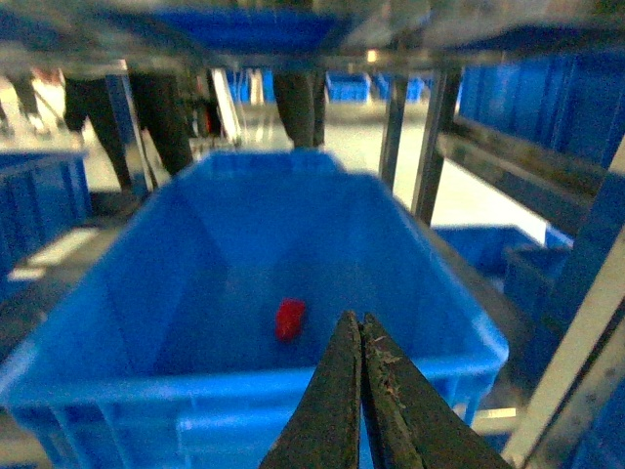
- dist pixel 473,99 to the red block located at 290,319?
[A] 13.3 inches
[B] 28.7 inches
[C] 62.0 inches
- [B]
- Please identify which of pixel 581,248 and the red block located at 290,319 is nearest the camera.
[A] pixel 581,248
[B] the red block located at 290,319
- [A]
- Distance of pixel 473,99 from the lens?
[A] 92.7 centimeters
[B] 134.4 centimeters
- [A]
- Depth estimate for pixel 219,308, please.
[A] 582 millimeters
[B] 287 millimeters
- [A]
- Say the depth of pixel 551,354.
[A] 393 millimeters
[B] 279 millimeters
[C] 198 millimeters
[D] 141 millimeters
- [A]
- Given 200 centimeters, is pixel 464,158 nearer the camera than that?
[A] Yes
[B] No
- [A]
